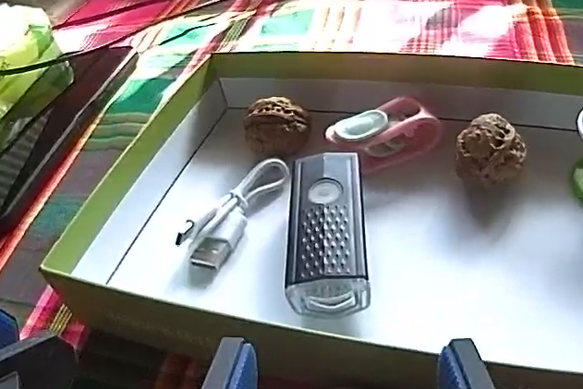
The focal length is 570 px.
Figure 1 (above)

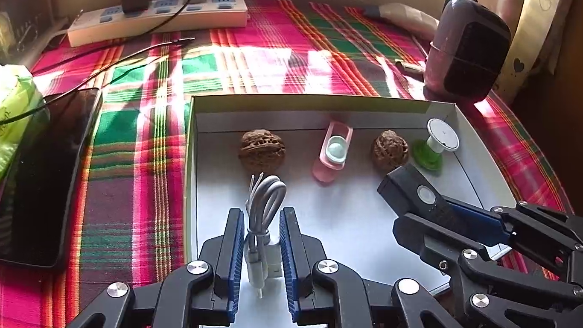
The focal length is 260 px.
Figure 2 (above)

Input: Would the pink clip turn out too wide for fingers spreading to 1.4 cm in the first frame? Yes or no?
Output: Yes.
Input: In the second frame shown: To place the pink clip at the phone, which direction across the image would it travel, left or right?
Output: Left.
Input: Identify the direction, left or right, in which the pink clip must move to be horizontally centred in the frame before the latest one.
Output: Left.
